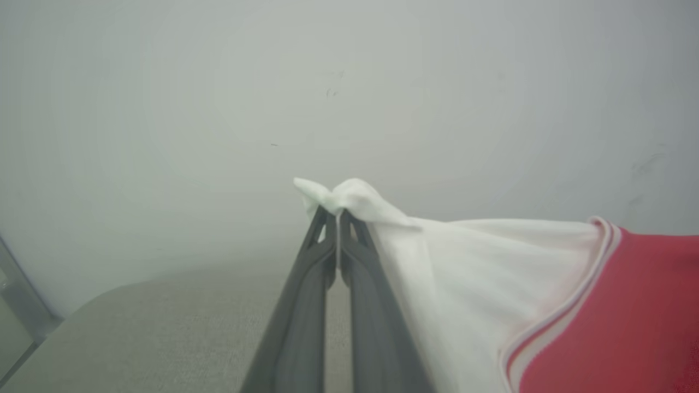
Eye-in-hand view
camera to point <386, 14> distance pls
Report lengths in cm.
From the lens, point <386, 14> is about 42.5 cm away.
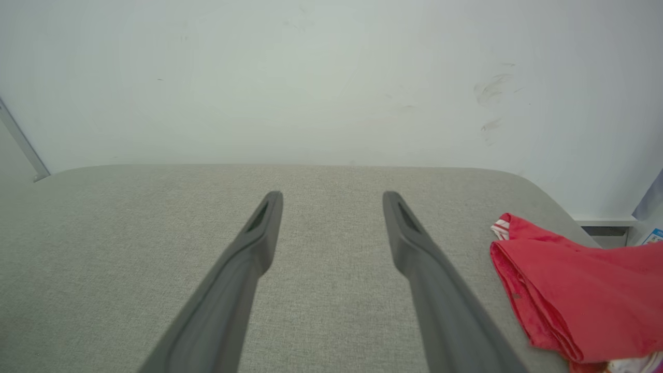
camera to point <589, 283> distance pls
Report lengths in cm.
From the lens, point <589, 283> is about 23.0 cm away.
